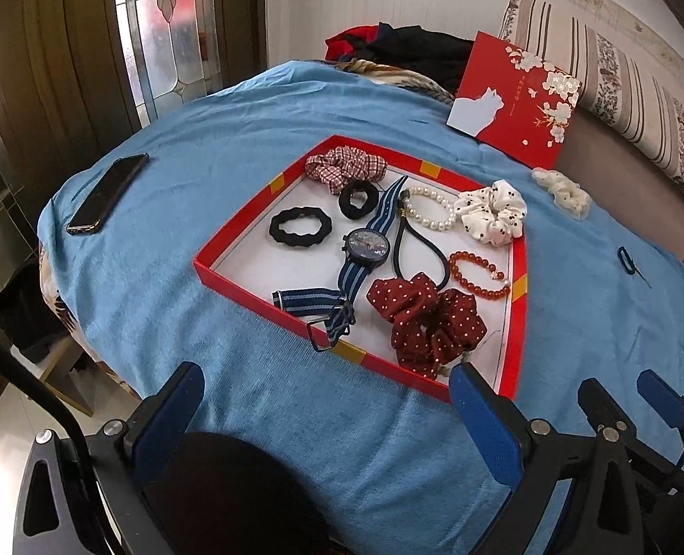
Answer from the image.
> I want to know how far the surface at (538, 127) is from the camera. Tell me briefly.
41.2 centimetres from the camera.
> Find the distance between the surface at (150, 300) and the camera. Tell me briefly.
That's 21.8 centimetres.
> Which is the far one, the surface at (388, 415) or the surface at (237, 250)? Tell me briefly.
The surface at (237, 250), it's more distant.
> Depth to the surface at (282, 72), please. Tell me briefly.
It's 57.7 centimetres away.
> What's the range from the camera to the surface at (562, 345)? Tell me briefly.
Approximately 22.6 centimetres.
> What depth does the camera see the surface at (327, 231) at? Tell me briefly.
It's roughly 26.6 centimetres from the lens.
